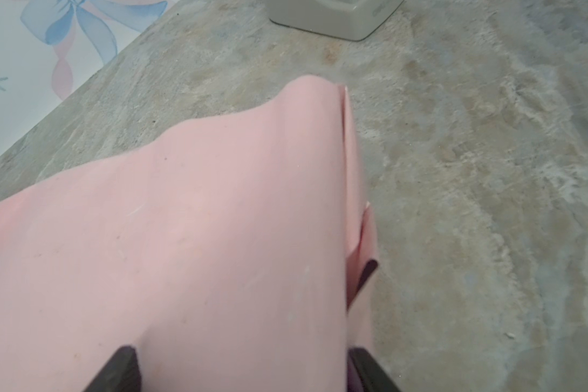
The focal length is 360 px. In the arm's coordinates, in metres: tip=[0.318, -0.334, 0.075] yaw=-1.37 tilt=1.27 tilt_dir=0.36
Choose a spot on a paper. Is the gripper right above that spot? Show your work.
Paper: pixel (156, 246)
Spot straight below the gripper: (247, 360)
Gap right in the image ≈ -0.025 m
Gap up in the image ≈ 0.031 m
Image right, in the arm's axes = (cos(yaw), sin(yaw)) = (cos(-1.37), sin(-1.37)) = (0.199, -0.980)
Image up, in the arm's axes = (-sin(yaw), cos(yaw)) = (0.980, 0.199)
Move = gap right × image right + gap up × image up = -0.025 × (0.199, -0.980) + 0.031 × (0.980, 0.199) = (0.025, 0.031) m
New position = tip + move = (0.318, -0.334) + (0.025, 0.031) = (0.343, -0.303) m
Length of the move = √(0.025² + 0.031²) = 0.040 m
Lined up (within 0.02 m)? 0.040 ≥ 0.02, so no
